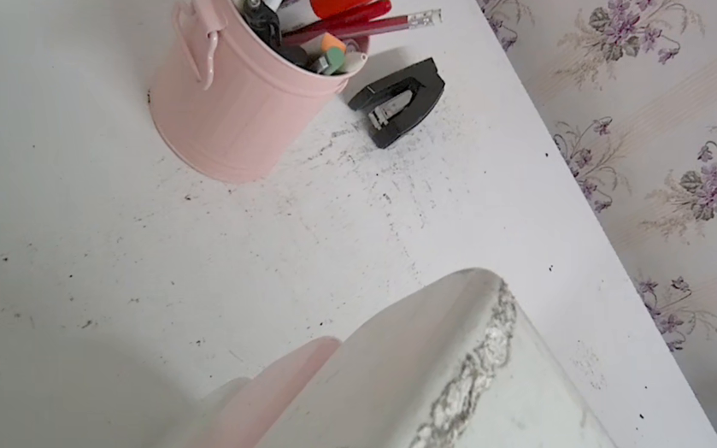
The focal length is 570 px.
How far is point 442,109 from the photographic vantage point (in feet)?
1.874

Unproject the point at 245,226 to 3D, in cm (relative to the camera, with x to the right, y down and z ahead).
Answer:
(-7.3, 0.4, 39.2)

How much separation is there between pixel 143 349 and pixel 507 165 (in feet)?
1.339

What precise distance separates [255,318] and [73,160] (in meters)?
0.133

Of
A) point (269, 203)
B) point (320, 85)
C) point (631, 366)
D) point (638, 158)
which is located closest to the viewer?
point (320, 85)

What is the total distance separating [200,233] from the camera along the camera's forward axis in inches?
14.64

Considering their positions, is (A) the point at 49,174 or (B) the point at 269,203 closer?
(A) the point at 49,174

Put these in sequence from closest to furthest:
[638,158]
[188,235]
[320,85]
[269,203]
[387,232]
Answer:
[320,85]
[188,235]
[269,203]
[387,232]
[638,158]

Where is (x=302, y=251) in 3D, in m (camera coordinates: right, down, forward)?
(-0.038, 0.020, 0.409)

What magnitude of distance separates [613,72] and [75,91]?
0.588 meters

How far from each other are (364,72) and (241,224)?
0.201 m

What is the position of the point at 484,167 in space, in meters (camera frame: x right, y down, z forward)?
(0.128, -0.051, 0.576)

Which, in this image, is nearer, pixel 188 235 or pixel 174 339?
pixel 174 339

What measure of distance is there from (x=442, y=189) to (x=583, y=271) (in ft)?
0.675

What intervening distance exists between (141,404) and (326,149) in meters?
0.229

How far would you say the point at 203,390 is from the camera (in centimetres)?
33.2

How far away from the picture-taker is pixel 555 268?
583mm

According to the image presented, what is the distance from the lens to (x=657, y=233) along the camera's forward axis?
2.339ft

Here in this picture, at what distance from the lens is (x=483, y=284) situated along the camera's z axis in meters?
0.154

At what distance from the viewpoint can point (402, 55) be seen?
1.864 feet

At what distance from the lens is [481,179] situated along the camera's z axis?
1.859ft

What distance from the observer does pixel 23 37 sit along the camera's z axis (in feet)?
1.183

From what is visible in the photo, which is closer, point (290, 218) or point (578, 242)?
point (290, 218)
